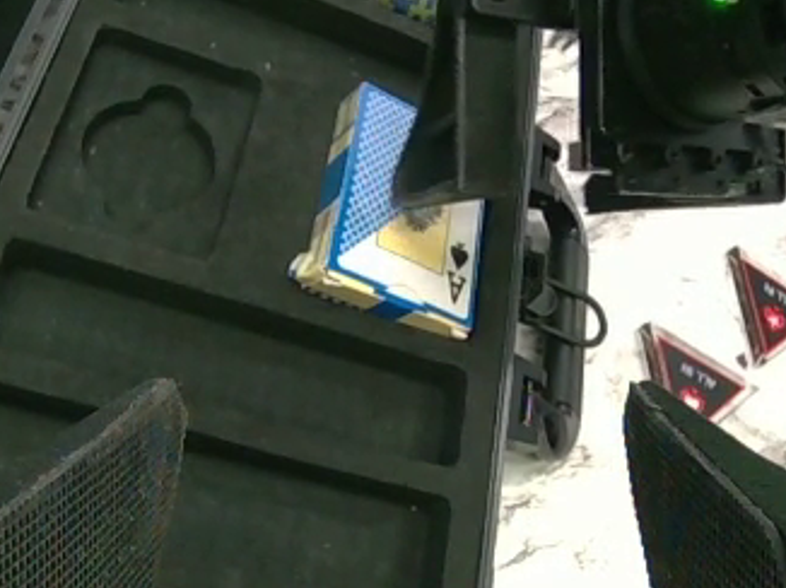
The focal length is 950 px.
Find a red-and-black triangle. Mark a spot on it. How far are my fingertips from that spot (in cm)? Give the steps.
Where the fingertips would meet: pixel (401, 401), depth ≈ 14.9 cm
Red-and-black triangle: pixel (695, 379), depth ≈ 47.9 cm
Forward = object depth − fingertip depth = 47.9 − 14.9 = 33.0 cm
Right of the fingertips ≈ 13.4 cm
Down from the fingertips ≈ 3.1 cm
Straight-line distance = √(forward² + right² + down²) = √(33.0² + 13.4² + 3.1²) = 35.8 cm
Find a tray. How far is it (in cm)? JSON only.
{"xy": [143, 222], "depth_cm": 35.5}
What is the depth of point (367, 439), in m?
0.360
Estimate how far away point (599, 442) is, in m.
0.446
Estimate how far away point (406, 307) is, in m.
0.359
